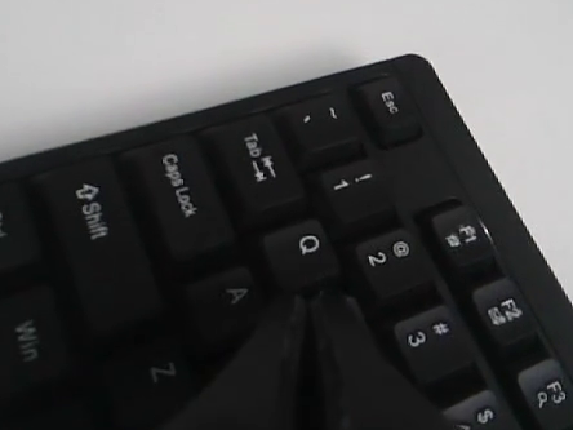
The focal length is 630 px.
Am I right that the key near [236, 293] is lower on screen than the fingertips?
No.
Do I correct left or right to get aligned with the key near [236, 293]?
Pretty sure it's left.
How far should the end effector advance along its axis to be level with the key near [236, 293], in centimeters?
Approx. 1.6 cm.
